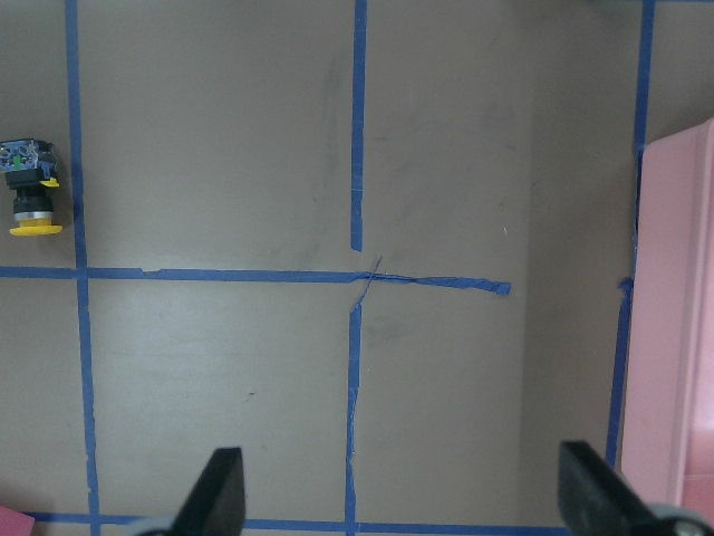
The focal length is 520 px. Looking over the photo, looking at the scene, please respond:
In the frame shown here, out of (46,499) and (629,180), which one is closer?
(629,180)

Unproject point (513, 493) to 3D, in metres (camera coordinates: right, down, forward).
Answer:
(0.144, 0.207, 0.479)

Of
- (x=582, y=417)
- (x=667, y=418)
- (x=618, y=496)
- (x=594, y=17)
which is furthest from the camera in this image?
(x=582, y=417)

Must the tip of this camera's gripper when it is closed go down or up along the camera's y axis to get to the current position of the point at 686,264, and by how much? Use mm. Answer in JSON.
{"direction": "up", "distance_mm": 62}

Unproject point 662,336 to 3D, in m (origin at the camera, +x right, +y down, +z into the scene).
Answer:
(0.234, 0.051, 0.398)

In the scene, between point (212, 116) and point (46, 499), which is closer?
point (212, 116)

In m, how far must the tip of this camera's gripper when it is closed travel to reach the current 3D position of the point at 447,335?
0.307

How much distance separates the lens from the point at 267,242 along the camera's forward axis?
452mm

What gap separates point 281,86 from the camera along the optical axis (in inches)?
17.04

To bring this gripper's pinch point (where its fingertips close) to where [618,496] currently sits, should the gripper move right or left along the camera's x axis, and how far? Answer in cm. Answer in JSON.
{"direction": "right", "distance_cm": 4.6}

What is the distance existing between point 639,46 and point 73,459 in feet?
2.030

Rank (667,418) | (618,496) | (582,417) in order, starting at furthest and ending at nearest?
(582,417) → (667,418) → (618,496)

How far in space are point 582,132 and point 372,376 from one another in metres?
0.277

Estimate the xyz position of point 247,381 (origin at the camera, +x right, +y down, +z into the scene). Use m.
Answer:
(-0.101, 0.101, 0.470)

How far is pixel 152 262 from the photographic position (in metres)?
0.456

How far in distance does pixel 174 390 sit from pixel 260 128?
0.809ft

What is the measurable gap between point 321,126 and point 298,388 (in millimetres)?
231

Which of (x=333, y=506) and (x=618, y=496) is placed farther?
(x=333, y=506)

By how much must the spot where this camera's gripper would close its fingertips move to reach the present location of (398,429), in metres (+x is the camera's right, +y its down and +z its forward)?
(0.025, 0.088, 0.313)

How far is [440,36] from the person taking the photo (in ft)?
1.393

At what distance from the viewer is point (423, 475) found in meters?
0.479

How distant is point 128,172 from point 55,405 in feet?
0.746

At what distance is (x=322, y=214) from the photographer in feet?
1.467

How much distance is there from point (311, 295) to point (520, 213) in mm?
194

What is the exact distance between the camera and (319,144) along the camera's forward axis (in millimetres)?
439

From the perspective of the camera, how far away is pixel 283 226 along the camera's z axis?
44.9cm

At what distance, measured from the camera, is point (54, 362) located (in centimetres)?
47.1
